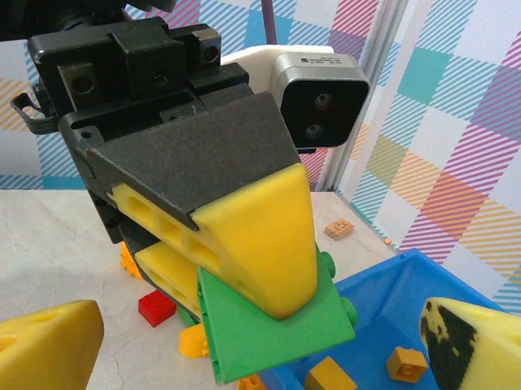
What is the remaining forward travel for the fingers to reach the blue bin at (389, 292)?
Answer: ~25.1 cm
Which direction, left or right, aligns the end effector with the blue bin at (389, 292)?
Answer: right
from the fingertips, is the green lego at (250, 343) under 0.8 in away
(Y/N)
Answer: Y
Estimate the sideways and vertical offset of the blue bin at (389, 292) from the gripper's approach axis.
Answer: right 17.1 cm, down 22.6 cm
